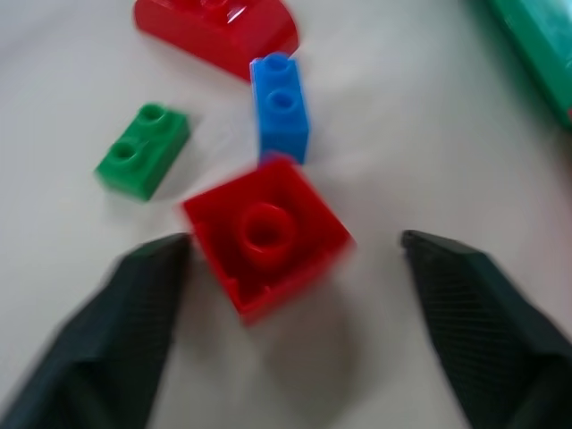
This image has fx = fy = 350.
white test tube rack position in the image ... not in frame
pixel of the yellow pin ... not in the image
